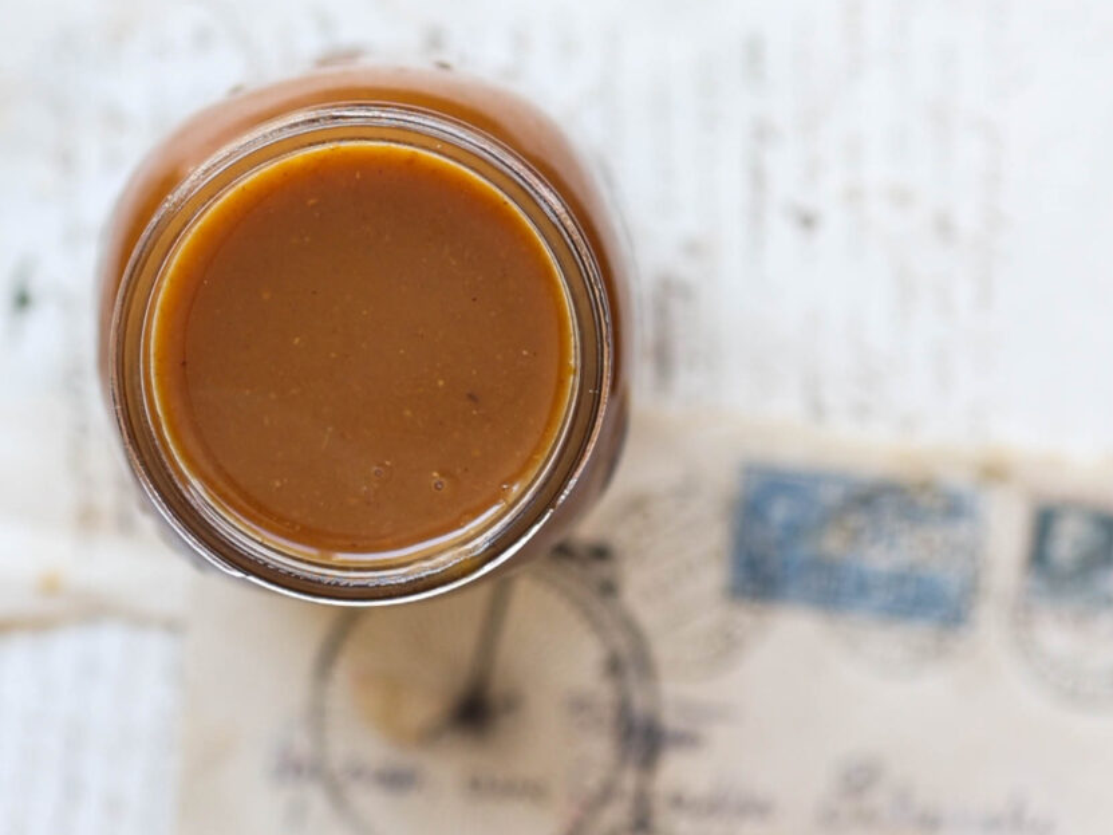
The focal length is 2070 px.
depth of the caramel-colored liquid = 0.287 meters.
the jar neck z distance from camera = 0.286 meters.
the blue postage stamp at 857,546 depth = 0.353 meters.
